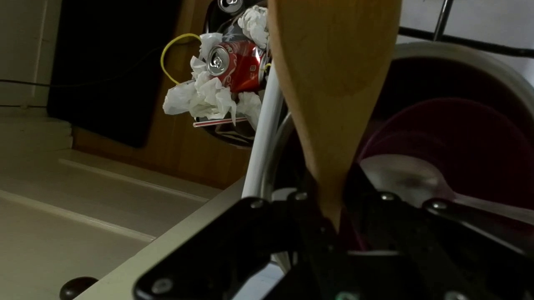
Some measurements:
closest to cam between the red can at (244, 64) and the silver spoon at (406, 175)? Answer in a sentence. Between the red can at (244, 64) and the silver spoon at (406, 175), the one closer to the camera is the silver spoon.
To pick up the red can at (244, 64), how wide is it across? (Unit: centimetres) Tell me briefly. The red can at (244, 64) has a width of 10.4 cm.
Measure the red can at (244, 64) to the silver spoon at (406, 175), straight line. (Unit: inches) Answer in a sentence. A straight line from the red can at (244, 64) to the silver spoon at (406, 175) would be 17.2 in long.
